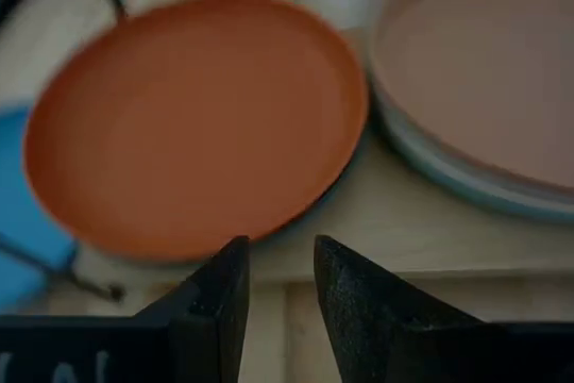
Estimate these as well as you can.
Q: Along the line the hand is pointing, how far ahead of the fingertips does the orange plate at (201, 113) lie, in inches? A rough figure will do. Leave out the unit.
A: 5
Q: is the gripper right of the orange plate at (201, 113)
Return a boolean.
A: true
